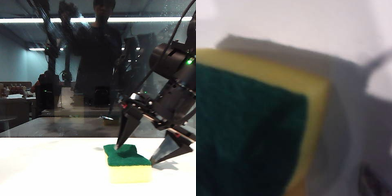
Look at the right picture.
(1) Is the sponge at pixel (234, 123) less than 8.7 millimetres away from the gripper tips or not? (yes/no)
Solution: No
